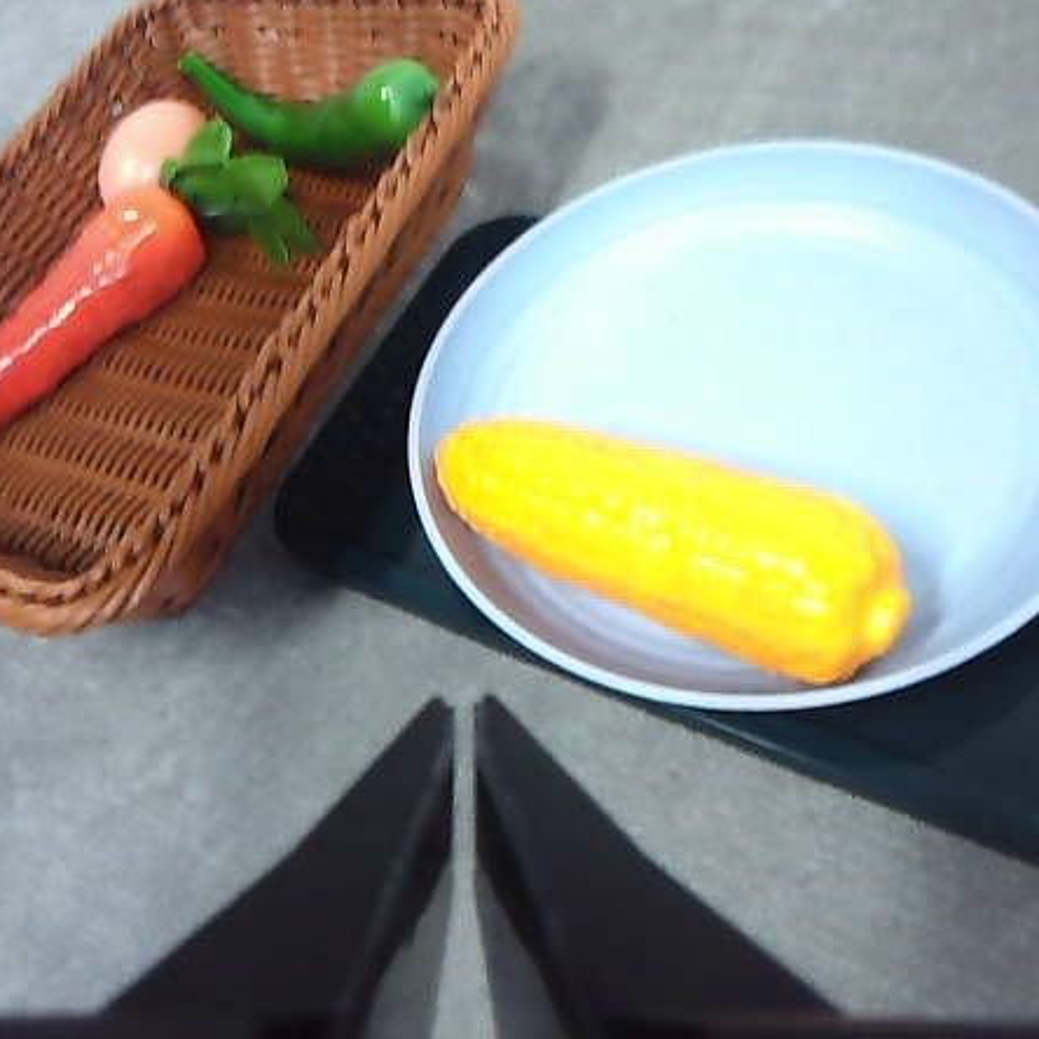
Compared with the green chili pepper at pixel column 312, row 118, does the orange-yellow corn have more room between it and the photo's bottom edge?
no

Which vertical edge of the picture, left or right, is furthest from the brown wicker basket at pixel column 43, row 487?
right

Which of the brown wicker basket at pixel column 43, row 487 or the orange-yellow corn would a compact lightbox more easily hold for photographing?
the orange-yellow corn

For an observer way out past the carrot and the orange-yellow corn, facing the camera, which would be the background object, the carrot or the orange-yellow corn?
the orange-yellow corn

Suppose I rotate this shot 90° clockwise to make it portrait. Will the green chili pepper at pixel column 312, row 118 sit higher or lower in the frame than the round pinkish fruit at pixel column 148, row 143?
lower

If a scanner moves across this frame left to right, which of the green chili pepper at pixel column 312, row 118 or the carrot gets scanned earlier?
the carrot

